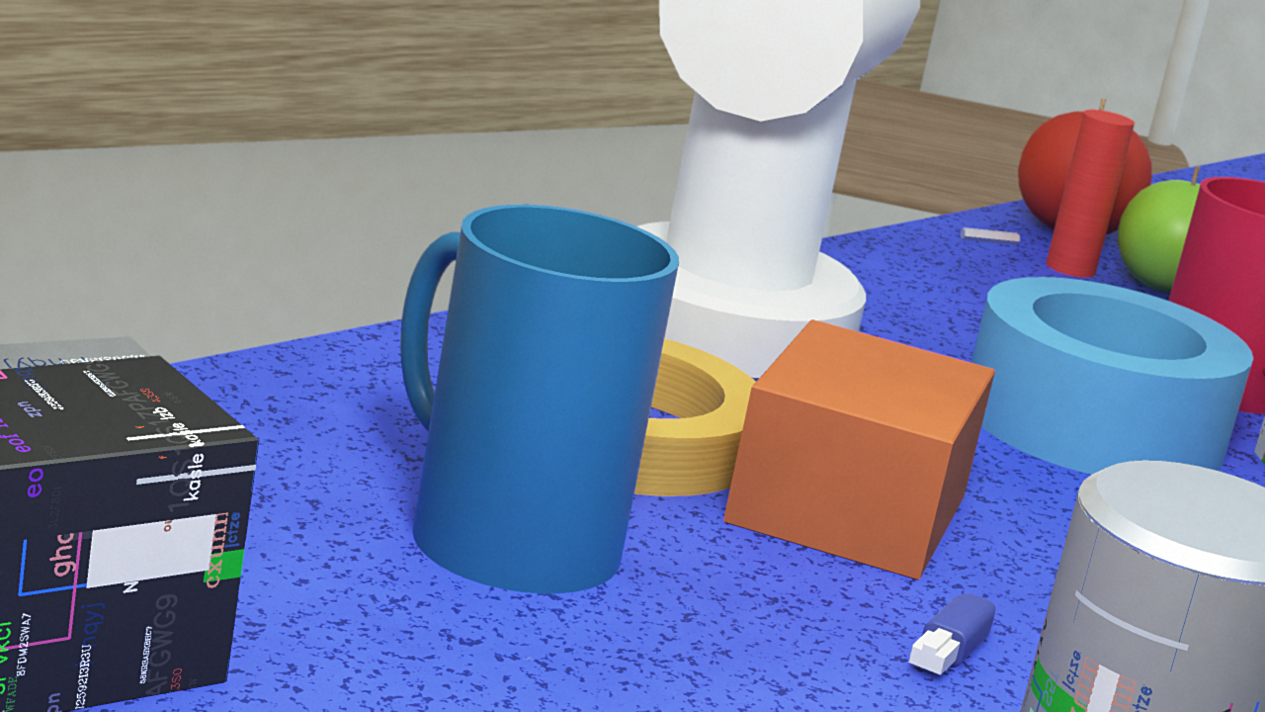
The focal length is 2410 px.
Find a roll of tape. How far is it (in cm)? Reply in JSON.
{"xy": [1104, 390], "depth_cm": 98.9}
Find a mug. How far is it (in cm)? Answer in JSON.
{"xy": [536, 393], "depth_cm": 78.2}
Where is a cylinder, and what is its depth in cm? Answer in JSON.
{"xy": [1089, 193], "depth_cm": 124.9}
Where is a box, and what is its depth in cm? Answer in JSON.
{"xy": [859, 447], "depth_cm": 86.4}
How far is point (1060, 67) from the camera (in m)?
4.40
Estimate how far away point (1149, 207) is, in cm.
124.4
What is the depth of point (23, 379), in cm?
69.7
